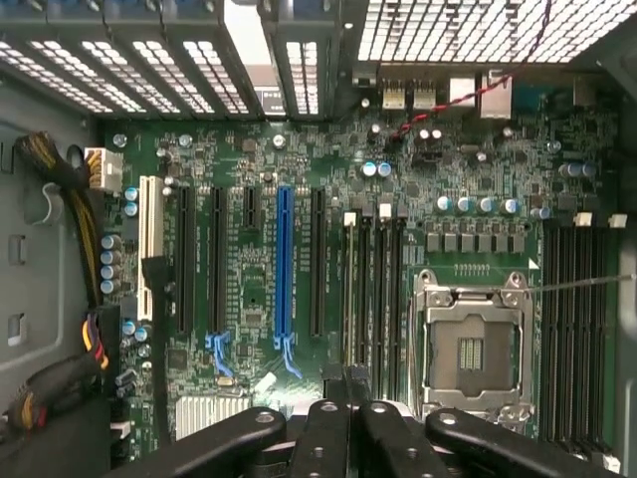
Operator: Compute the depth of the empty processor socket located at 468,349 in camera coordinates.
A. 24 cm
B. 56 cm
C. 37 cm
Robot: A.
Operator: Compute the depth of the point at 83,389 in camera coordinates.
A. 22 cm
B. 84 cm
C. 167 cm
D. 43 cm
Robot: A.
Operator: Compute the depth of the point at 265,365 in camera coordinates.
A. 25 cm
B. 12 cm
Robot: A.
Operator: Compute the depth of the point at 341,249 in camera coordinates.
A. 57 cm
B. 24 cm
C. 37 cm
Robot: B.
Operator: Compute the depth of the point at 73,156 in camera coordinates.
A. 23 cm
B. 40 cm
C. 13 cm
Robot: A.
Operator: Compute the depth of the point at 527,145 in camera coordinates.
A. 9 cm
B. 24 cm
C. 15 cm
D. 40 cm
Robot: B.
